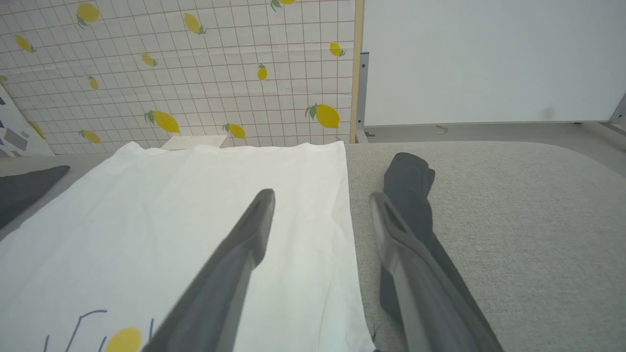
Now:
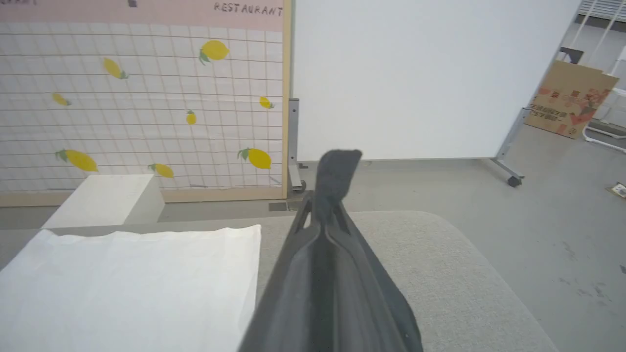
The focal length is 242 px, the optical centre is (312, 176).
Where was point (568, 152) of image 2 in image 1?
out of view
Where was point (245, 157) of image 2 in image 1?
[313, 115]
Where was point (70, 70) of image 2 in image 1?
[156, 29]
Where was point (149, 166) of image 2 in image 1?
[224, 126]
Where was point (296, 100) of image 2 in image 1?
[366, 54]
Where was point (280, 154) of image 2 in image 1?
[349, 111]
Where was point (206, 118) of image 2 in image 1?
[276, 72]
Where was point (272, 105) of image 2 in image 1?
[342, 52]
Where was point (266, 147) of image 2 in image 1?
[334, 102]
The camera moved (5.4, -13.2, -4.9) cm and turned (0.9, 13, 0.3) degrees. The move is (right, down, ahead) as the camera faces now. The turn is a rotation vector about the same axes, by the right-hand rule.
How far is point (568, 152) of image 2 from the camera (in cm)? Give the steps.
Match in image 1: out of view, so can't triangulate
Depth by eye: about 155.5 cm
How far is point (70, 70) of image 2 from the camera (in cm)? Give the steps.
Match in image 1: (156, 29)
Lens distortion: too large to triangulate
Depth by eye: about 63.3 cm
